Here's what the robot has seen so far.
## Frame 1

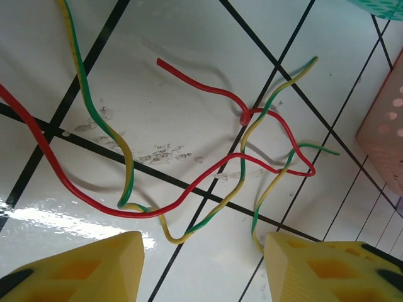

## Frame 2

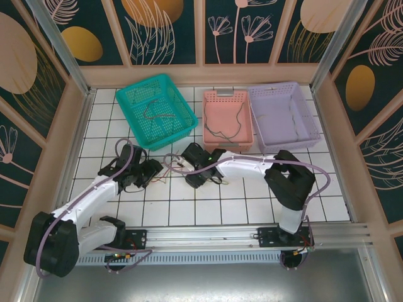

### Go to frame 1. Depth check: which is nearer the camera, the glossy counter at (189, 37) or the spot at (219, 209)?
The glossy counter at (189, 37) is the nearer one.

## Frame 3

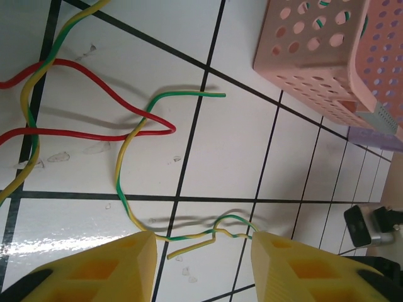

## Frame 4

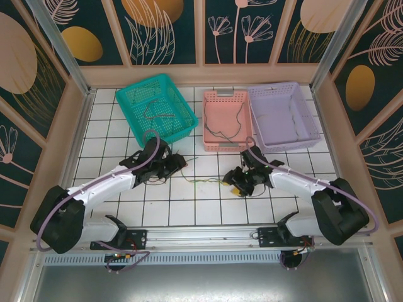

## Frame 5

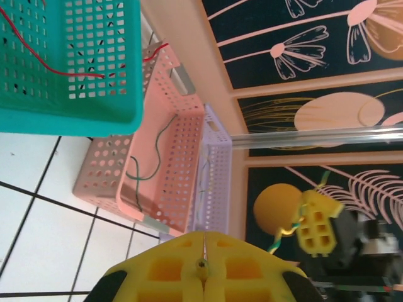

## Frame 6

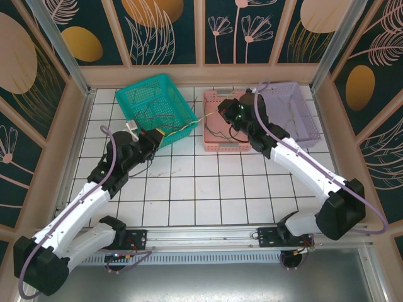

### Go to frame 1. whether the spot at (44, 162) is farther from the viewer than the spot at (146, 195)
no

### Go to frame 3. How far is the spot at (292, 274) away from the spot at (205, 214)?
Somewhere around 152 millimetres.

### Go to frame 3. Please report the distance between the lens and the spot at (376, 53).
It's about 316 millimetres away.

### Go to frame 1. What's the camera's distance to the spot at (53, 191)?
It's 113 millimetres away.

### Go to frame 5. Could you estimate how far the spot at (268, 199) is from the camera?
Looks like 844 millimetres.

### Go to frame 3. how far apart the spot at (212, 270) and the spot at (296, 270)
That's roughly 176 millimetres.

